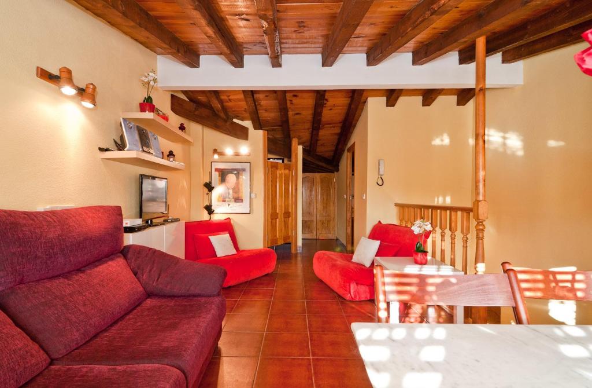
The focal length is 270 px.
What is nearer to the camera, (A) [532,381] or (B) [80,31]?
(A) [532,381]

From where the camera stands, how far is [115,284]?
5.72 ft

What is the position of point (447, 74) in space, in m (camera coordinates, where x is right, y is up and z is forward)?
(1.90, 1.49, 3.43)

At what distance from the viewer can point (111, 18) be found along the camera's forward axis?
2393mm

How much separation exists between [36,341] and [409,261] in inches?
115

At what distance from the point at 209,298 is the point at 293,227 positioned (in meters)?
4.09

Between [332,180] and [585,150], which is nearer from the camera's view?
[585,150]

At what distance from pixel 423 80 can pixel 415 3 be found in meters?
1.14

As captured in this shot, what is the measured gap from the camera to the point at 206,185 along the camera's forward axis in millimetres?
4859

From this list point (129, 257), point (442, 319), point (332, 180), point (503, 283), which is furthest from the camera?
point (332, 180)

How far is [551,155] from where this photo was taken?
10.3ft

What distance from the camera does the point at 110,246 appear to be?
1.90m

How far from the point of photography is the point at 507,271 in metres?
1.08

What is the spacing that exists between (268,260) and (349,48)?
9.86 ft

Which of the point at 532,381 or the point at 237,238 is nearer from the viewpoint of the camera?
the point at 532,381

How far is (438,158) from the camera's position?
454 cm

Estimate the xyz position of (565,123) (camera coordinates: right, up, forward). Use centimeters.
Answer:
(294, 77, 300)

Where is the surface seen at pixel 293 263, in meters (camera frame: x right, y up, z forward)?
(-0.04, -1.25, 4.96)

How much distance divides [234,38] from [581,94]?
3715 millimetres

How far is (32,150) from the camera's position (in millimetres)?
1788

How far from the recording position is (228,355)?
2074mm

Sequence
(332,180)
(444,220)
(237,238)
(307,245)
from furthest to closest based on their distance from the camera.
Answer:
(332,180) > (307,245) > (237,238) > (444,220)

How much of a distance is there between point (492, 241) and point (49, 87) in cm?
509
